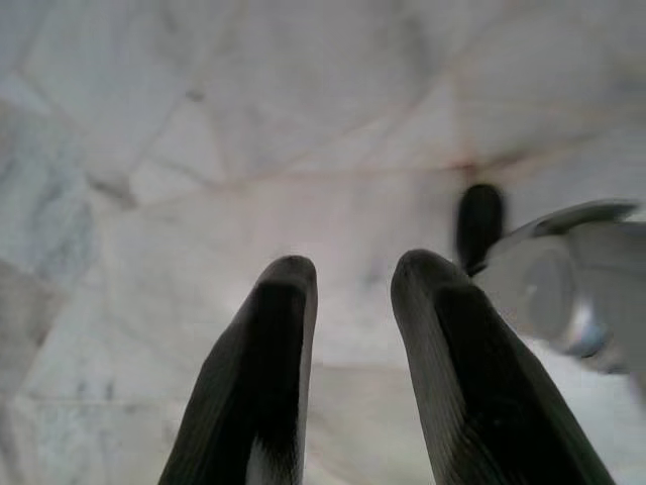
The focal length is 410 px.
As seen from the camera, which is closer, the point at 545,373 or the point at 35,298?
the point at 545,373

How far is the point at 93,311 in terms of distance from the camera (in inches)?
33.99

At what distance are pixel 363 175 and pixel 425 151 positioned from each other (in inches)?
3.97

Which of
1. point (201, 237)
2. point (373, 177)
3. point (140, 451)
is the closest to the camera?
point (373, 177)

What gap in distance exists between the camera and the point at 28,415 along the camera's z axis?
953mm

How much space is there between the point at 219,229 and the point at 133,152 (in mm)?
234

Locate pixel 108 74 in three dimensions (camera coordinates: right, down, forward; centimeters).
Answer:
(-42.3, -32.2, 79.6)

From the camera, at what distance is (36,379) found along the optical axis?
931 millimetres

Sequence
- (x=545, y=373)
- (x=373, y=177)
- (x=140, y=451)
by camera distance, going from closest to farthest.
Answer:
(x=545, y=373), (x=373, y=177), (x=140, y=451)

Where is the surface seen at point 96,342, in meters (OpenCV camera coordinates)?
(-0.489, 0.216, 0.872)

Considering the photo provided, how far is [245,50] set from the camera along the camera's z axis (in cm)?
72.2

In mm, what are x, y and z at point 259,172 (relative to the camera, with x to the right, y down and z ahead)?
(-115, -118, 717)

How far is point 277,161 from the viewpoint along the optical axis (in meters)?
0.701

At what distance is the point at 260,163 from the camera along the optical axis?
0.714m

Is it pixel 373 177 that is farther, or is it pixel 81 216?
pixel 81 216

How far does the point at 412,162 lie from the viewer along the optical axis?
2.071 ft

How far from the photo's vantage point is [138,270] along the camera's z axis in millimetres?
823

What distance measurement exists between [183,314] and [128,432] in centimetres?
31.4

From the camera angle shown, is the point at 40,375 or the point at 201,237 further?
the point at 40,375

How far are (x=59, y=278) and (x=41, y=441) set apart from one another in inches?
15.87

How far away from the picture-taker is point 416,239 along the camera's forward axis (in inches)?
25.52

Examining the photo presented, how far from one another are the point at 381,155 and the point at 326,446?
1.724 feet

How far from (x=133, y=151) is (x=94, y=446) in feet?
2.162
